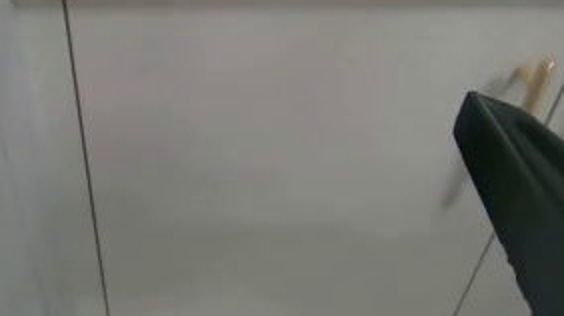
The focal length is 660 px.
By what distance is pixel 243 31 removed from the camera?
41.2 cm

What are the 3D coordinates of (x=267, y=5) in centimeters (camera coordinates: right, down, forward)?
(-1.0, -9.3, 40.2)

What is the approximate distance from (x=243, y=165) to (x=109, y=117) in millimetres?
107

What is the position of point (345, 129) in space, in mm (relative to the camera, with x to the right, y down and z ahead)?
(42, -21, 480)

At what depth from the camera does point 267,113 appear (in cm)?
46.1

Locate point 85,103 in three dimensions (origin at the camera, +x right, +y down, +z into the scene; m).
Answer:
(-0.136, -0.038, 0.436)

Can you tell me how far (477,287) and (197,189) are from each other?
0.29 meters

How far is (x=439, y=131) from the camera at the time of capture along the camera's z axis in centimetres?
49.2

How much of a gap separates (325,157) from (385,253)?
13.2 cm

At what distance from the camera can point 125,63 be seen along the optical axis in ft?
1.37

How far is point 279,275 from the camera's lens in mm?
589

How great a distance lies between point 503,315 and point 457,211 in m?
0.17

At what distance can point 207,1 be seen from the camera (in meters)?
0.40

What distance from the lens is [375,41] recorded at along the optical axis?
0.43m

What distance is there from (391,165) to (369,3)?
0.14 metres

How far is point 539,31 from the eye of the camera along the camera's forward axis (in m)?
0.44

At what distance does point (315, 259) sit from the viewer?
1.903 feet
